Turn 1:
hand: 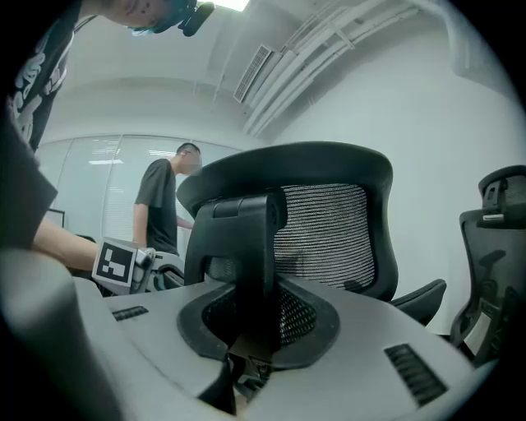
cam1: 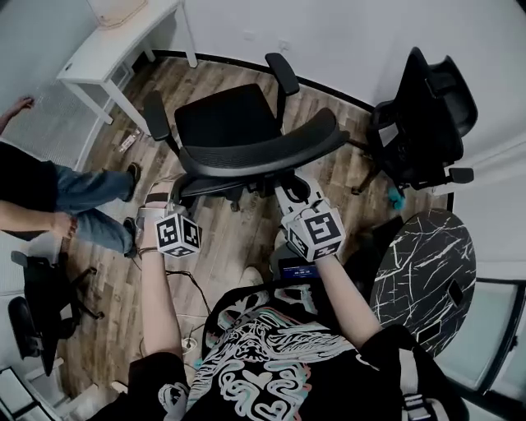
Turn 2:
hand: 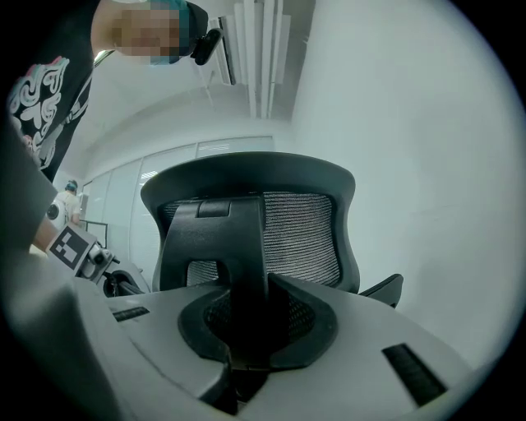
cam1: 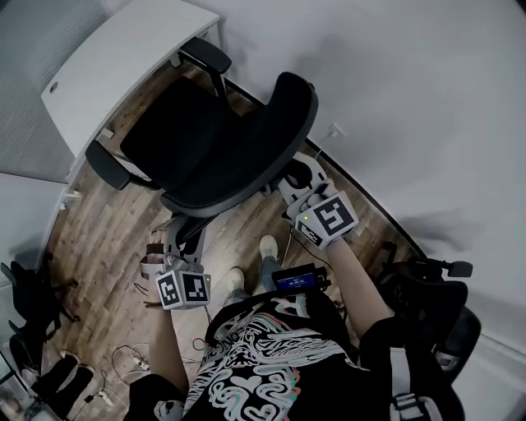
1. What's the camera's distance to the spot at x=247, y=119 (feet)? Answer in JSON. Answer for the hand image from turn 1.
{"answer_ft": 6.8}
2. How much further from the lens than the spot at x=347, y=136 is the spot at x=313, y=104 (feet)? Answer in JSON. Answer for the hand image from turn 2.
{"answer_ft": 1.0}
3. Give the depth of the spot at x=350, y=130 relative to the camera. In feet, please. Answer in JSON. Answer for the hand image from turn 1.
{"answer_ft": 3.2}
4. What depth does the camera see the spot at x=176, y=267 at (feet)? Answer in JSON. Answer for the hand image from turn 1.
{"answer_ft": 0.7}
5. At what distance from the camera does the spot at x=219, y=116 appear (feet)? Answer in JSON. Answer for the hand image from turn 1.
{"answer_ft": 5.9}
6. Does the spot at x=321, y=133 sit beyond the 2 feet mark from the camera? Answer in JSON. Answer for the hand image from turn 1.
{"answer": true}
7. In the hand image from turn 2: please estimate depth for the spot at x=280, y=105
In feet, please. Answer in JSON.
{"answer_ft": 5.4}
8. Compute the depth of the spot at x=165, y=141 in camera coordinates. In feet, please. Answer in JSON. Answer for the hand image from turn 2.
{"answer_ft": 5.1}
